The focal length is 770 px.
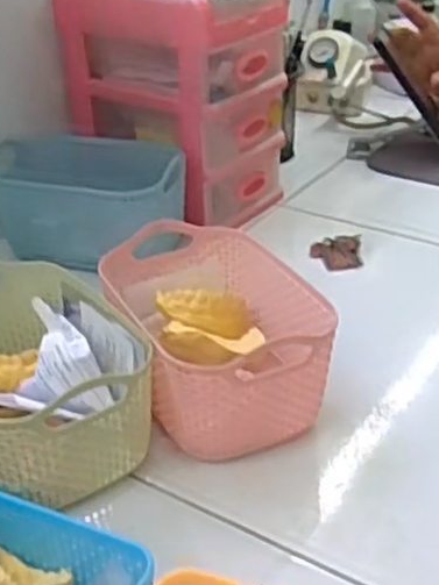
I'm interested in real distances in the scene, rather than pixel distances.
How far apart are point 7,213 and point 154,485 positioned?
1.070 ft

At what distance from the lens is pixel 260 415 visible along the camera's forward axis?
1.525 ft

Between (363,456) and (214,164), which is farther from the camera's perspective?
(214,164)

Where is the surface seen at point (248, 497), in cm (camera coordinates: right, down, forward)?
(1.8, 12.5, 45.6)

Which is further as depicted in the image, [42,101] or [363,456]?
[42,101]

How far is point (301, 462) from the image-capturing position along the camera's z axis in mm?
480

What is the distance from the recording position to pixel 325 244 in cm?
72.7

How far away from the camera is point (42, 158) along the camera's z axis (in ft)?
2.359

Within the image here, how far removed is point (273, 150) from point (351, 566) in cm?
47.6

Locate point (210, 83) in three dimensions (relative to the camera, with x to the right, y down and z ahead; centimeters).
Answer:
(-0.8, -17.9, 68.8)

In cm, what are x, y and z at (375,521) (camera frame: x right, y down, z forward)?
(9.0, 13.3, 43.3)

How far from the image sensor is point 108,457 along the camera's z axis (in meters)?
0.452

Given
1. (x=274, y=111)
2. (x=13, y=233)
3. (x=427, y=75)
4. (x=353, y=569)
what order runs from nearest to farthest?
(x=353, y=569) → (x=13, y=233) → (x=274, y=111) → (x=427, y=75)

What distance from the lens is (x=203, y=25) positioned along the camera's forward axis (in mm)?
656

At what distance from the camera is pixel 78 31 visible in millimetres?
724

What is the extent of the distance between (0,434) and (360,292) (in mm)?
360

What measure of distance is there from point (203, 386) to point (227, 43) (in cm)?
36.3

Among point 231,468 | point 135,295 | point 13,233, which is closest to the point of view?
point 231,468

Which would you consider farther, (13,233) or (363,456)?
(13,233)

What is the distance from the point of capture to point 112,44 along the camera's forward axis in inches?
28.25

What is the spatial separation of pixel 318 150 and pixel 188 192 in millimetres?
314

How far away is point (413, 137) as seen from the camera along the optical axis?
96.1 cm

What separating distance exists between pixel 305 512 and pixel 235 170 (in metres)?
0.389
